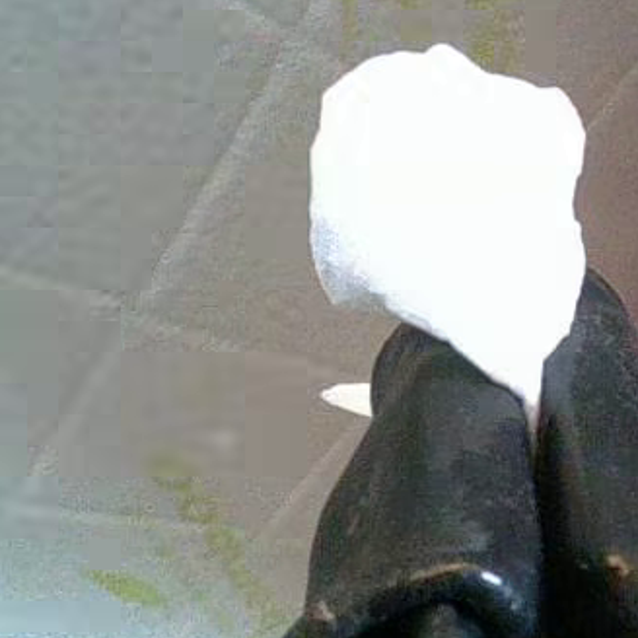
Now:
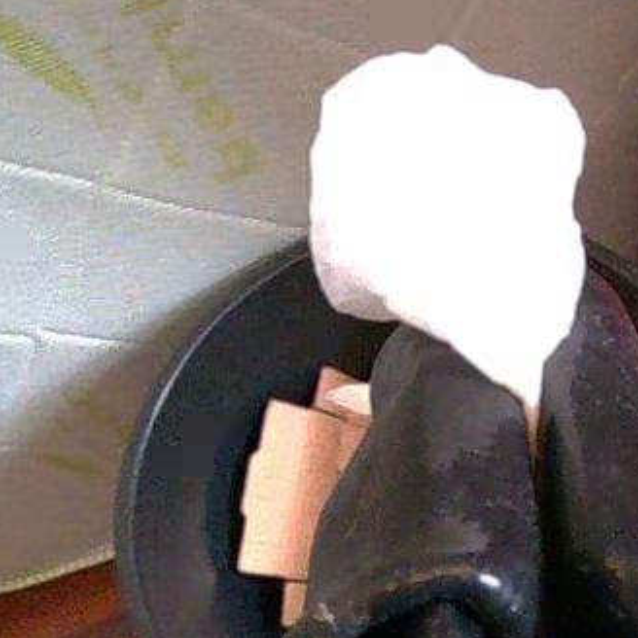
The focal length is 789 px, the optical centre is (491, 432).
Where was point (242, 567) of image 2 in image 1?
out of view
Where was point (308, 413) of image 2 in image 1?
out of view
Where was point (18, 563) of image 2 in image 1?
out of view
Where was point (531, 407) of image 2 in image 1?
moved
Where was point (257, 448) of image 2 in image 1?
out of view
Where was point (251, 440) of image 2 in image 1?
out of view
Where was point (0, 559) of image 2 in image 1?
out of view
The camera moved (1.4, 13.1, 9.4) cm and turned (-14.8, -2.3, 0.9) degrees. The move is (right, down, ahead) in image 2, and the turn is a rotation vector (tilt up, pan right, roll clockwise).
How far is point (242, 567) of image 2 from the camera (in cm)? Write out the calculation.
In image 1: out of view, so can't triangulate
Depth ≈ 44.4 cm
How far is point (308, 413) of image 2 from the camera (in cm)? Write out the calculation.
In image 1: out of view, so can't triangulate
Depth ≈ 47.8 cm
